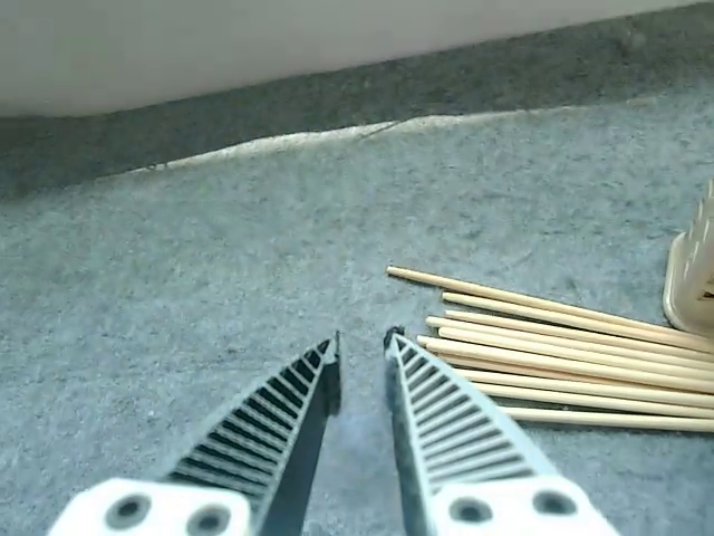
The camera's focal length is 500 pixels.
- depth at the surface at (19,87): 0.51 m
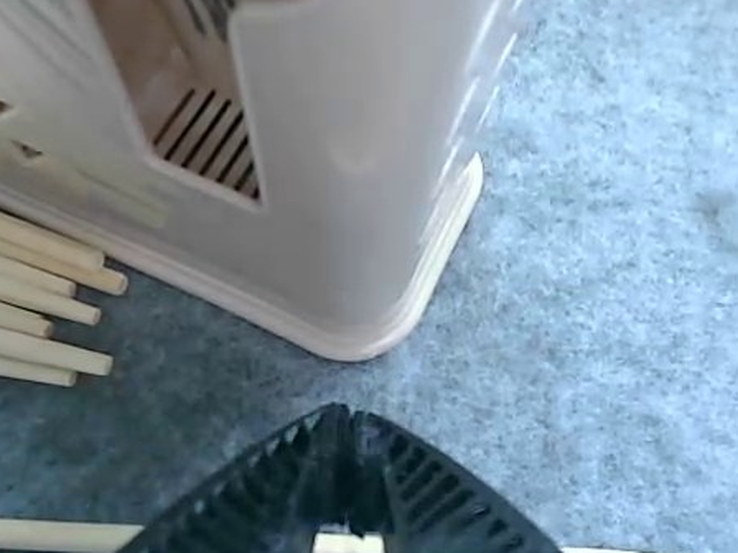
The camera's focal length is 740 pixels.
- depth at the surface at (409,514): 0.10 m
